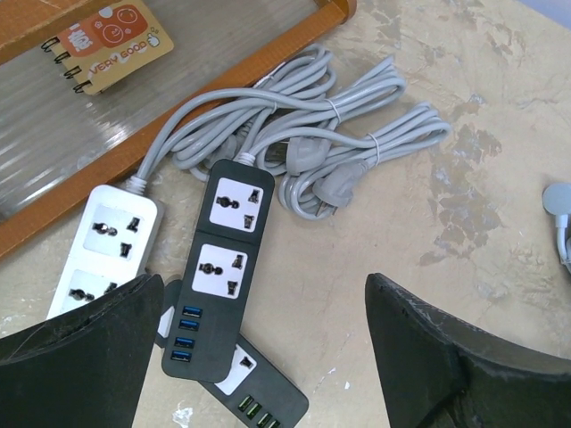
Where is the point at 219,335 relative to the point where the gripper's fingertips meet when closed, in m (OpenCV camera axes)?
(-0.039, 0.061, 0.124)

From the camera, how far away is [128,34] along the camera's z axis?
29.8 centimetres

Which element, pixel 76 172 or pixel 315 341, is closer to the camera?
pixel 76 172

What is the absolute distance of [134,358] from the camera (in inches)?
4.63

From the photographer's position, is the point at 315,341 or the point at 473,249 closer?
the point at 315,341

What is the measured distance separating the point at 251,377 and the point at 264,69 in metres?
0.260

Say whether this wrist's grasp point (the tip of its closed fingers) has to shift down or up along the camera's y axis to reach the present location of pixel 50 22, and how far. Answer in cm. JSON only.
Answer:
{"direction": "up", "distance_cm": 10.9}

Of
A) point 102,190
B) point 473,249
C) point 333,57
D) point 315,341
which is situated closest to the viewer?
point 102,190

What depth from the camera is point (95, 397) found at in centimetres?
9.4

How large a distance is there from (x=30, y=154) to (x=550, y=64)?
56.6 centimetres

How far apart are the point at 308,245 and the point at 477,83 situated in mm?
273

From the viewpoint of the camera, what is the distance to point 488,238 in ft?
1.386

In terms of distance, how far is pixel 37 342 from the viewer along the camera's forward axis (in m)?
0.080

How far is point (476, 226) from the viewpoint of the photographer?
41.9 centimetres

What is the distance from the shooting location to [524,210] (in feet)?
1.442

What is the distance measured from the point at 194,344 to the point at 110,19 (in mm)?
254

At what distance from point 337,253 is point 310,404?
0.465 feet

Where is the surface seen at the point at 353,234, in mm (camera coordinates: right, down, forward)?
(66, 20, 375)

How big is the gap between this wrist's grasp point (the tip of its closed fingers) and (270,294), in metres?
0.205

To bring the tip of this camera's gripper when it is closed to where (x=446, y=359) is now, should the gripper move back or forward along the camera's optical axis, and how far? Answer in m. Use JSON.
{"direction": "back", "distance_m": 0.071}

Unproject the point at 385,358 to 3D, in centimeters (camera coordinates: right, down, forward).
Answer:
(3.2, 4.6, 12.0)

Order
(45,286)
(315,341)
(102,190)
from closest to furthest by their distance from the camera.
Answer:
(102,190) < (45,286) < (315,341)

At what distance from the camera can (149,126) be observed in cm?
30.6

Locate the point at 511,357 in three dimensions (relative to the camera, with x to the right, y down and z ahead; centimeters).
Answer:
(4.2, 2.7, 7.0)

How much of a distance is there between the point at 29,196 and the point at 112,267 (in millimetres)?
93

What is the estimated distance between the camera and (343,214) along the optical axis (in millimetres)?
373

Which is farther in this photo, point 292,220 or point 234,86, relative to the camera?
point 292,220
